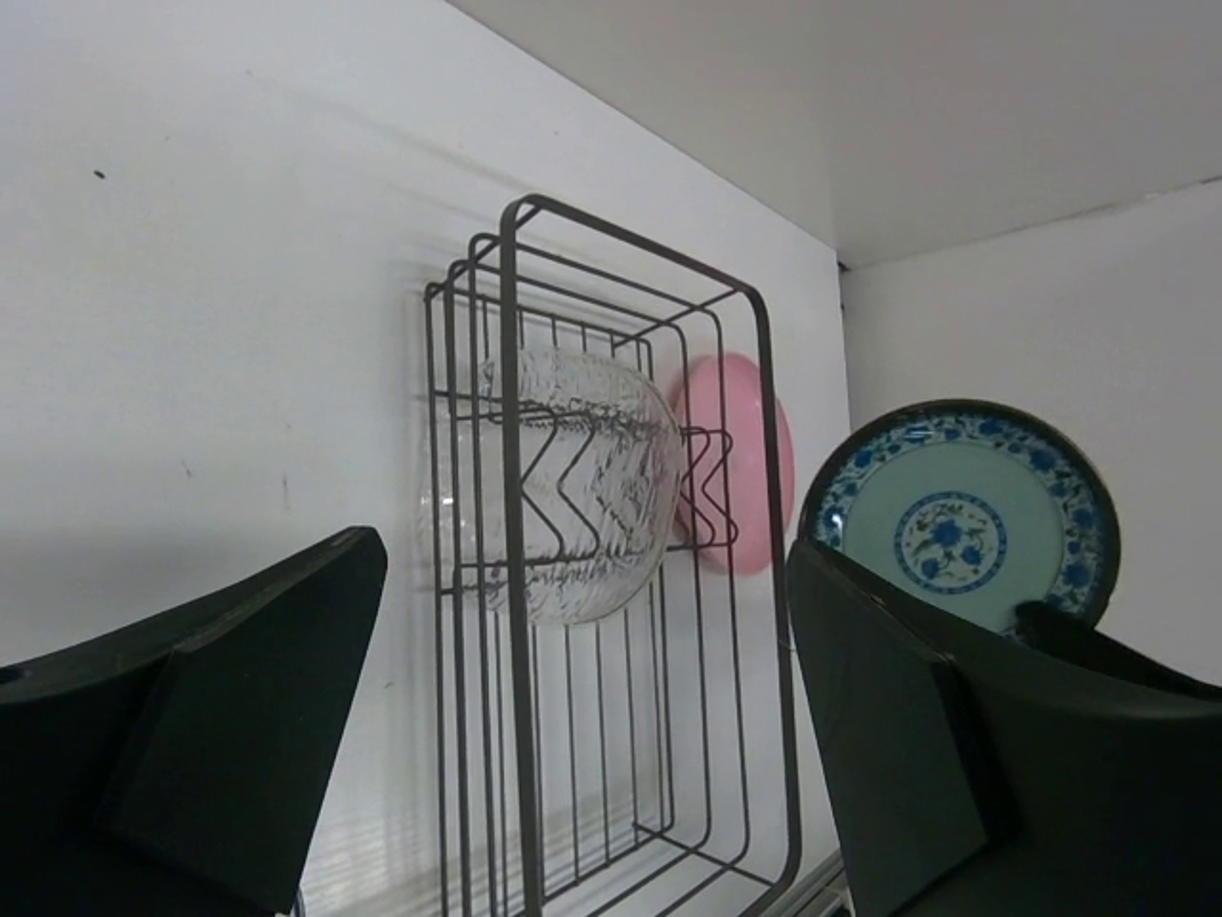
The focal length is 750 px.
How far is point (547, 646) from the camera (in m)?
0.488
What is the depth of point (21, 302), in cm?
28.8
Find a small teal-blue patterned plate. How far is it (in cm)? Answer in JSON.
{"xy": [965, 501], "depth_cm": 36.3}
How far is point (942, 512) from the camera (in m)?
0.365
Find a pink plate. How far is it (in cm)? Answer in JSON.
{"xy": [697, 409], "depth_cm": 65.2}
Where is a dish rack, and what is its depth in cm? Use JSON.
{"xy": [617, 753], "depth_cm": 53.3}
